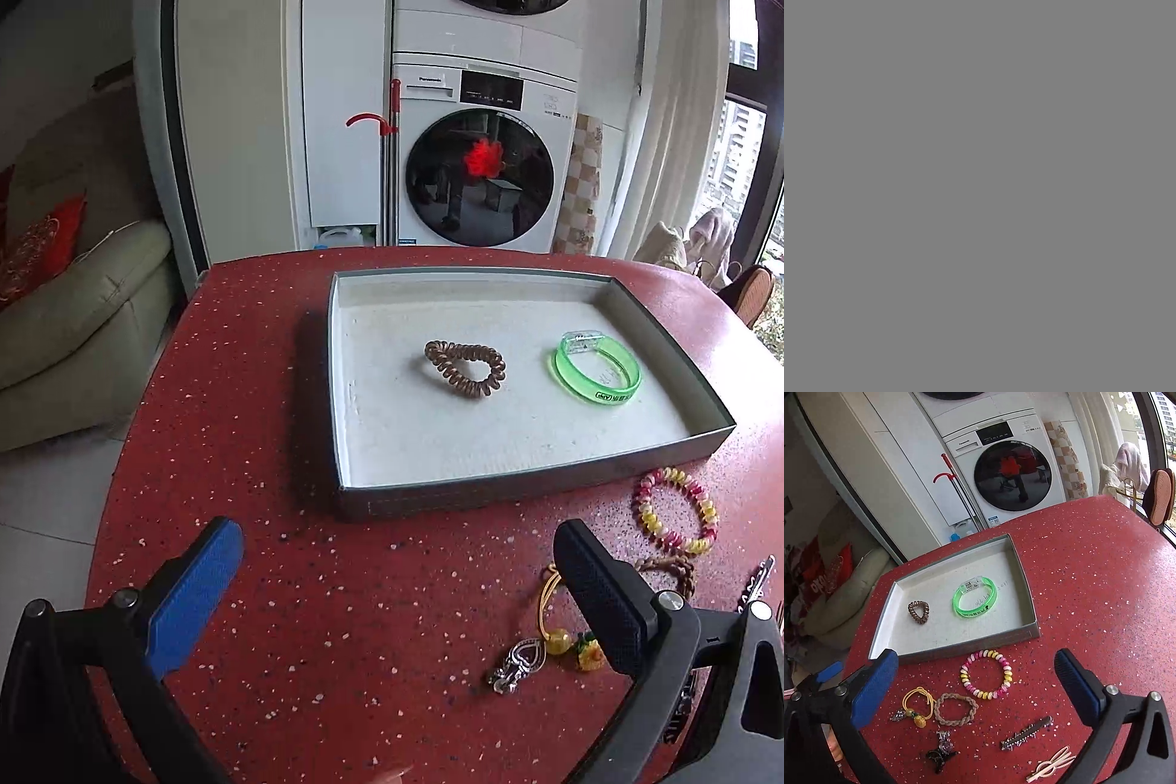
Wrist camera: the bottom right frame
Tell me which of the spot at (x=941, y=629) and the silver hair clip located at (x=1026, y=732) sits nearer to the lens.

The silver hair clip located at (x=1026, y=732).

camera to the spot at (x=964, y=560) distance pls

39.1cm.

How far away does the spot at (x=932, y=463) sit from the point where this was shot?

97.7cm.

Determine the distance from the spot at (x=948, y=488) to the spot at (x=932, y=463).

21.5cm.

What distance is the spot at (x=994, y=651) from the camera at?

23.7cm.

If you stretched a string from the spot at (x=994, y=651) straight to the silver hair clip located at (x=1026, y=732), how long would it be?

11.7cm.

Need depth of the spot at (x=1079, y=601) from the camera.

23.3cm.

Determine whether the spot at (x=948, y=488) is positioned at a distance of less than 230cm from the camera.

Yep.

